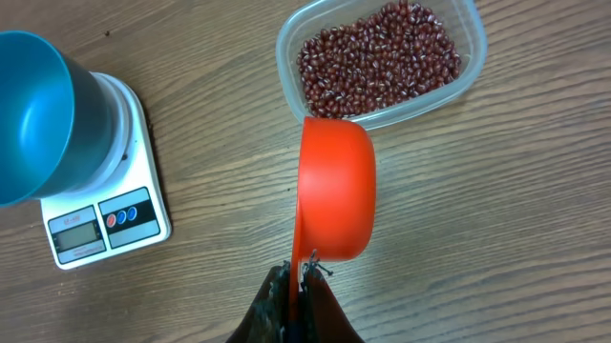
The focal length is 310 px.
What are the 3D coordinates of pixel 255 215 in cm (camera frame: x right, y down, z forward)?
(-5.0, 4.9, 33.1)

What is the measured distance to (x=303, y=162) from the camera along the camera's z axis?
10.2cm

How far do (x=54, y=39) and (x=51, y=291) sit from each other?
33.2cm

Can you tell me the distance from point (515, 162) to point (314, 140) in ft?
0.85

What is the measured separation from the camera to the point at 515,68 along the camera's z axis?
0.949 ft

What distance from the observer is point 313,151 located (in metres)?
0.10

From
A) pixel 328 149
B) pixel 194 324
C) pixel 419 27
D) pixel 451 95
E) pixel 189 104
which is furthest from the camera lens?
pixel 189 104

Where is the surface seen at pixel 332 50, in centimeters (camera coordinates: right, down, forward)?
(2.8, -11.1, 28.6)

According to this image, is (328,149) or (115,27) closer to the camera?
(328,149)

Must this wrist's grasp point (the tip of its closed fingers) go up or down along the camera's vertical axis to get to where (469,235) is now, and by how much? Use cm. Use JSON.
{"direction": "down", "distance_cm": 2.6}

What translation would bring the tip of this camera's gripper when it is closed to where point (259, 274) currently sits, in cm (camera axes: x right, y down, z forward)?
(-4.5, 7.5, 22.9)

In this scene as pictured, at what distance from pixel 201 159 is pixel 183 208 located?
0.193ft

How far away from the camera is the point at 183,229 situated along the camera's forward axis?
348mm

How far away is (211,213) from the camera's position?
343 mm

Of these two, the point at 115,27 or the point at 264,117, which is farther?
the point at 115,27

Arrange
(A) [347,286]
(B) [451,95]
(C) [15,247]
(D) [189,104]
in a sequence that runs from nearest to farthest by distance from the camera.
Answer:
(B) [451,95], (A) [347,286], (D) [189,104], (C) [15,247]

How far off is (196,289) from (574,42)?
17.50 inches

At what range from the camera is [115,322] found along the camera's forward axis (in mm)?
356

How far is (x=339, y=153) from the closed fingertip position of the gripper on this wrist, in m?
0.04

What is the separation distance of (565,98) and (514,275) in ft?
0.55

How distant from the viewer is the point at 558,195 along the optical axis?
27.1cm

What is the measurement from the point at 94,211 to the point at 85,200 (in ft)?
0.06

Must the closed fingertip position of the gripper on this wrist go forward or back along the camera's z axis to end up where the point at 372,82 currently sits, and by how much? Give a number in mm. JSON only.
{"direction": "forward", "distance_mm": 182}

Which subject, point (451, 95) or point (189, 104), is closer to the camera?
point (451, 95)

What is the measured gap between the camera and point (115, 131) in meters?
0.33

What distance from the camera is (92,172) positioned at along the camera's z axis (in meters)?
0.32

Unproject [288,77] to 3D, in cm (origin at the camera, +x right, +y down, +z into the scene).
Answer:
(-1.2, -7.9, 26.5)
